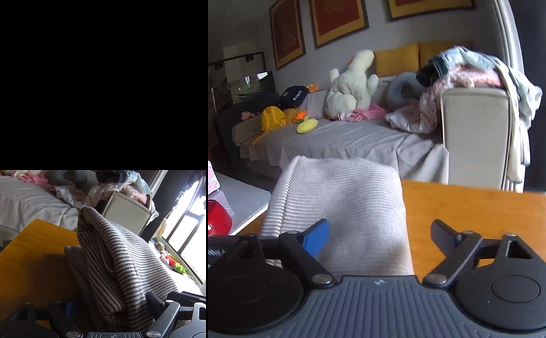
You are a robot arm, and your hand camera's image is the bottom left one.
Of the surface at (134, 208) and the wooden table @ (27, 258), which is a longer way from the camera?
surface at (134, 208)
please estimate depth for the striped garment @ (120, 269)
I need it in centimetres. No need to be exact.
12
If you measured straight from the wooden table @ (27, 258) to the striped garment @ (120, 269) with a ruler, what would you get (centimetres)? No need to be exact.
14
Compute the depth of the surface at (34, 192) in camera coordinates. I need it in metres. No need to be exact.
0.72
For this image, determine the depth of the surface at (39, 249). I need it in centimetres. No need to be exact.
21
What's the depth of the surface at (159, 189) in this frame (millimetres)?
1057
